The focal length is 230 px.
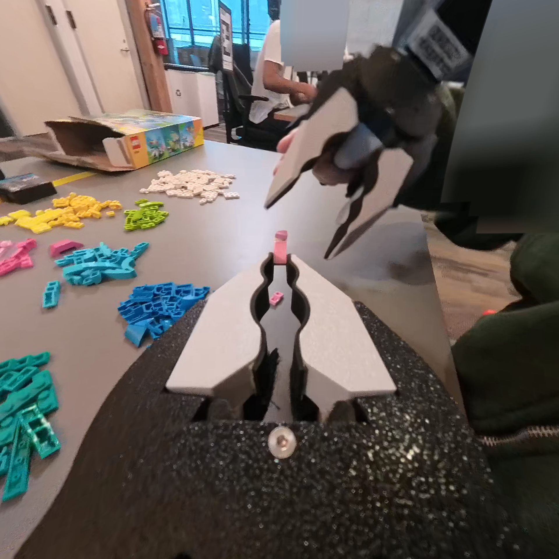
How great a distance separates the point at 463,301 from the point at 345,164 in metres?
1.438

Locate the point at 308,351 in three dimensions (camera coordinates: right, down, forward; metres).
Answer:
(0.009, 0.023, 0.074)

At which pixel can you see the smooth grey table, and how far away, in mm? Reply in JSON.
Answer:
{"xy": [244, 166], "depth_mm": 536}

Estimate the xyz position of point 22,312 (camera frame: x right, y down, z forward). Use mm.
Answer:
(-217, 28, 198)

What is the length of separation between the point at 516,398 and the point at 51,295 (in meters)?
0.356

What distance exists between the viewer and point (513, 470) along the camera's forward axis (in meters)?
0.130

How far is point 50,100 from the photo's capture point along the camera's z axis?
3.017 meters

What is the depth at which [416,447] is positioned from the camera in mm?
49

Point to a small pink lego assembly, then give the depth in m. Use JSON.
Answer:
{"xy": [280, 246], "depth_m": 0.146}

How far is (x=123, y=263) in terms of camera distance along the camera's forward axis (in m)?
0.241

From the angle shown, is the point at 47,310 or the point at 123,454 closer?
the point at 123,454

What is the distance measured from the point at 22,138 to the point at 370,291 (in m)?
4.491

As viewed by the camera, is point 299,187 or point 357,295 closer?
point 357,295

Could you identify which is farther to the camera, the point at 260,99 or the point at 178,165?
the point at 260,99

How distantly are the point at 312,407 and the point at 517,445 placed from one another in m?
0.116

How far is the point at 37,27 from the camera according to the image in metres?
2.740

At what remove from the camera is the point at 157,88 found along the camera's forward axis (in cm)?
285.2

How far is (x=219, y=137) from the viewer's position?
11.848 ft

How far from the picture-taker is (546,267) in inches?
6.79
